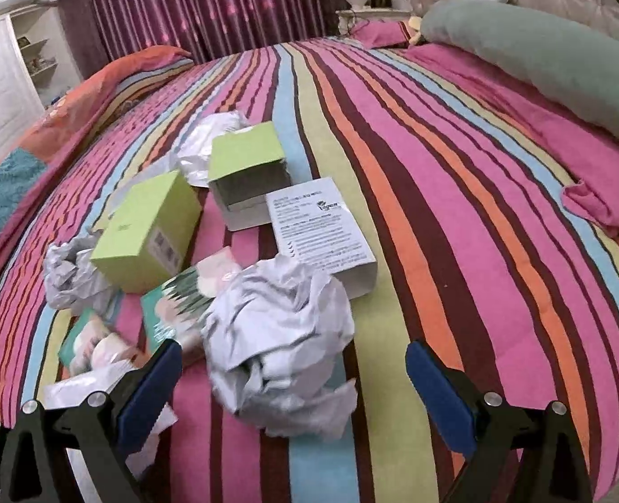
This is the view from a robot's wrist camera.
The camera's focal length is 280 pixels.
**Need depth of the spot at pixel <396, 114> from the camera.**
The spot at pixel <396, 114> sits about 12.3 in away.

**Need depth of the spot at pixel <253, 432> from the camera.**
The spot at pixel <253, 432> sits about 4.5 in away.

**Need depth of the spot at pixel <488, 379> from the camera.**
The spot at pixel <488, 379> sits about 4.4 in away.

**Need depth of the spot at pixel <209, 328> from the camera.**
The spot at pixel <209, 328> sits about 3.8 in away.

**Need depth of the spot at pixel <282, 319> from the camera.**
The spot at pixel <282, 319> sits about 3.4 in away.

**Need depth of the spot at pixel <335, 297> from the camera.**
The spot at pixel <335, 297> sits about 3.7 in away.

